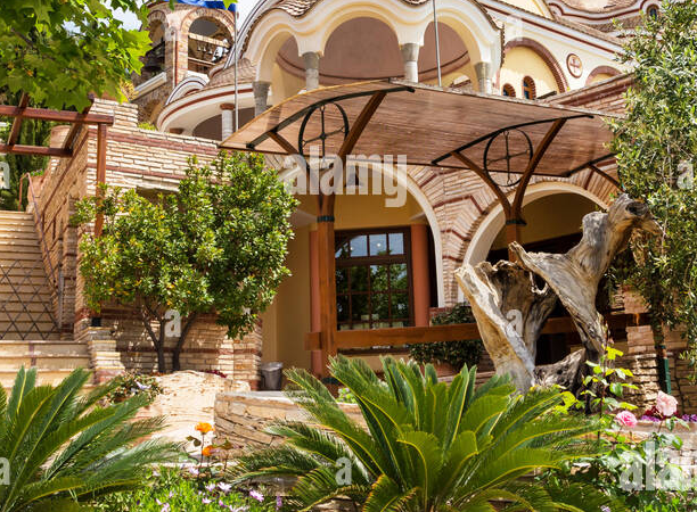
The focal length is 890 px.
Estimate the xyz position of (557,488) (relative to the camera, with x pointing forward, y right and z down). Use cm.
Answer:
(481, 113, 125)

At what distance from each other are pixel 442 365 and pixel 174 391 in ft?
14.0

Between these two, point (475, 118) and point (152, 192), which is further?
point (152, 192)

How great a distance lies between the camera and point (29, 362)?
37.1 feet

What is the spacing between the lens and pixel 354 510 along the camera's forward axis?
16.8ft

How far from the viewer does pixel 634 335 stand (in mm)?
11072

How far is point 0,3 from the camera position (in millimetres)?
4310

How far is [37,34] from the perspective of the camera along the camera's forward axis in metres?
5.43

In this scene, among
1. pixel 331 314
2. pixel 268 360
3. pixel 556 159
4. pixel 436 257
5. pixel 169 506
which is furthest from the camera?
pixel 268 360

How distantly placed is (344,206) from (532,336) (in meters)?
9.21

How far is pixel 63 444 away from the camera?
473cm

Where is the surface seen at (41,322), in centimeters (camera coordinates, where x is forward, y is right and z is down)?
(1496, -518, 112)

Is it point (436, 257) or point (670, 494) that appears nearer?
point (670, 494)

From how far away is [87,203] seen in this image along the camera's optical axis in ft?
40.7

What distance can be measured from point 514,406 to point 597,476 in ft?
2.72

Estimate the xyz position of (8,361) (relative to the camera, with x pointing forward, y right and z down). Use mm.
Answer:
(11262, -4315, 1332)

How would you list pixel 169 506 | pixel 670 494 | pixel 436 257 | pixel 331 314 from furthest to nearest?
pixel 436 257, pixel 331 314, pixel 670 494, pixel 169 506

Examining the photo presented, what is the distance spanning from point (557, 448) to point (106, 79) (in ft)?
11.3

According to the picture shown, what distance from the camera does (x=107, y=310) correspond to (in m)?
12.3

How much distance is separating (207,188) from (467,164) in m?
3.95

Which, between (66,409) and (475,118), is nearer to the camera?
(66,409)

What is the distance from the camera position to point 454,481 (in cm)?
442

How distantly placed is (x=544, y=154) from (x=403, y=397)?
7050 mm
